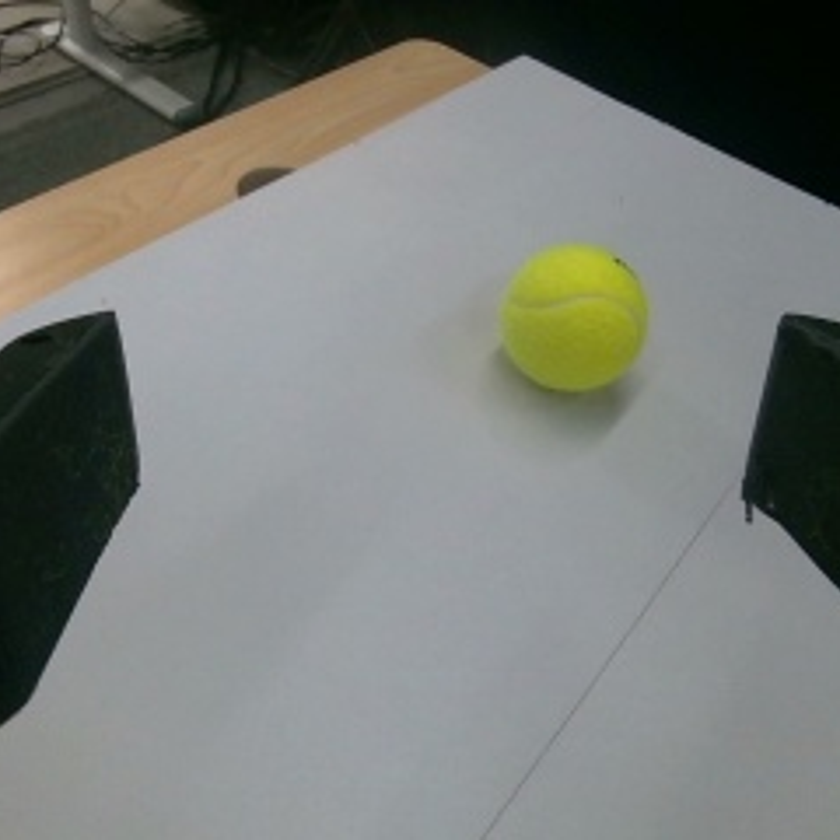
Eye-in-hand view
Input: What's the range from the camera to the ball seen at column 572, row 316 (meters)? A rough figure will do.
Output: Depth: 0.32 meters.
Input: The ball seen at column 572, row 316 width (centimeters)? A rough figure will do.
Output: 6 centimeters or so.
